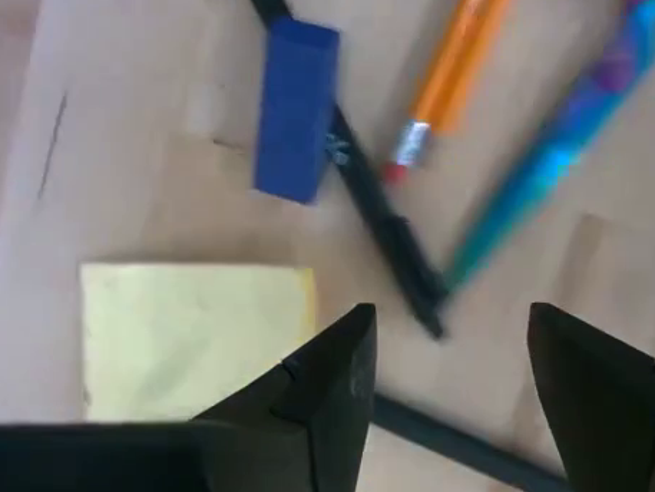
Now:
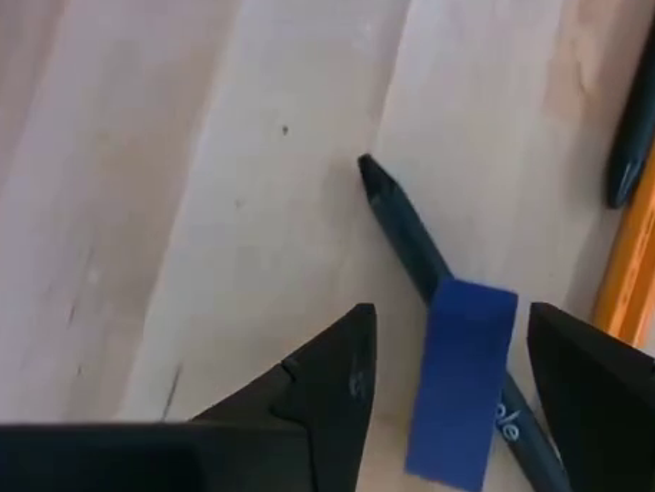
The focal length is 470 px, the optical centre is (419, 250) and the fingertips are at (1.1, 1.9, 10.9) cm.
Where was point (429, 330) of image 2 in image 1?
[269, 55]
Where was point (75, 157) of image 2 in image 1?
out of view
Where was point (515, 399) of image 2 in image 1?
[341, 130]
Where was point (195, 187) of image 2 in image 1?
out of view
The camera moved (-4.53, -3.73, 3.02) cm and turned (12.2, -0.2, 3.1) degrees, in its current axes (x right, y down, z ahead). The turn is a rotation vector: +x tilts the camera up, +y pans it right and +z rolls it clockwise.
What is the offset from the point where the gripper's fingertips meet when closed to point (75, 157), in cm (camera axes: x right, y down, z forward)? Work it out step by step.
Same point in image 1: out of view, so can't triangulate
Depth by eye ≈ 11.7 cm
Right of the camera = (x − centre x) × depth ÷ focal length = (75 − 419) × 11.7 ÷ 470 = -8.6 cm
Down from the camera = (y − centre y) × depth ÷ focal length = (157 − 250) × 11.7 ÷ 470 = -2.3 cm
From the fingertips = (right, down, depth) − fingertips = (-8.6, -2.3, 11.7) − (1.1, 1.9, 10.9) = (-9.7, -4.2, 0.8) cm
Would closing now pinch that exact spot? no
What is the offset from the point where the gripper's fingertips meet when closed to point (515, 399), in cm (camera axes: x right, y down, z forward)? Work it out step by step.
Same point in image 1: (341, 130)
Lens distortion: small
With the camera's turn undone = (341, 130) rotated by (-12.2, 0.2, -3.1) degrees = (341, 237)
Disparity in x = 341 − 515 = -174 px
Pixels from centre = 341 − 419 = -78 px
Depth = (focal length × move right − pixels from centre × move ahead) ÷ disparity = (470 × (-4.53) − (-78) × 3.02) ÷ (-174) = (-2129.1 − (-235.56)) ÷ (-174) = -1893.54 ÷ (-174) = 10.9 cm
Right of the camera = (x − centre x) × depth ÷ focal length = (515 − 419) × 10.9 ÷ 470 = 2.2 cm
Down from the camera = (y − centre y) × depth ÷ focal length = (399 − 250) × 10.9 ÷ 470 = 3.5 cm
From the fingertips = (right, down, depth) − fingertips = (2.2, 3.5, 10.9) − (1.1, 1.9, 10.9) = (1.1, 1.6, 0.0) cm
Would closing now pinch that exact spot? maybe
